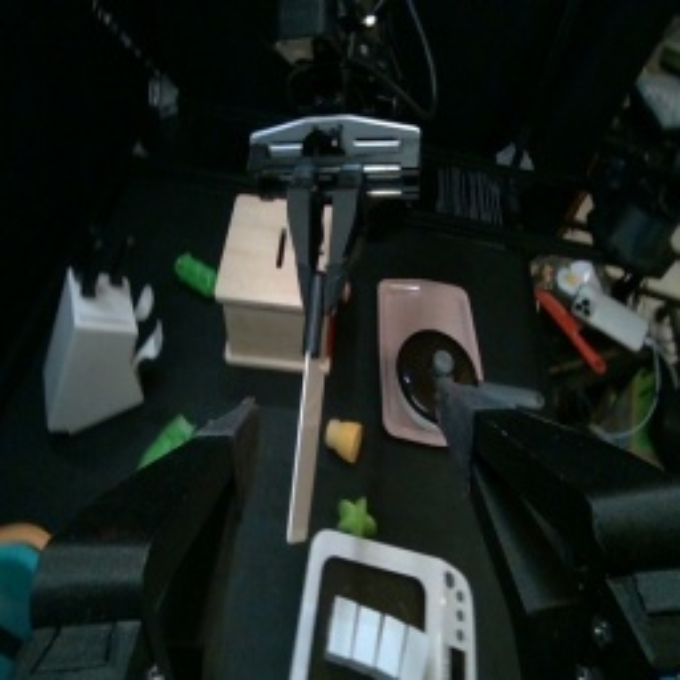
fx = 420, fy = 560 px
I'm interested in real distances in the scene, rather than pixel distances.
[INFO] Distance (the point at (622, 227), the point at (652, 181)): 6.2 centimeters
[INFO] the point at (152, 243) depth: 63.9 centimeters
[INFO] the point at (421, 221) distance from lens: 70.4 centimeters
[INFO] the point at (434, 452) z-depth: 52.3 centimeters
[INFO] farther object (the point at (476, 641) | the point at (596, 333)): The point at (596, 333)
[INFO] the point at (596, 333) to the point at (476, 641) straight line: 59.4 centimeters
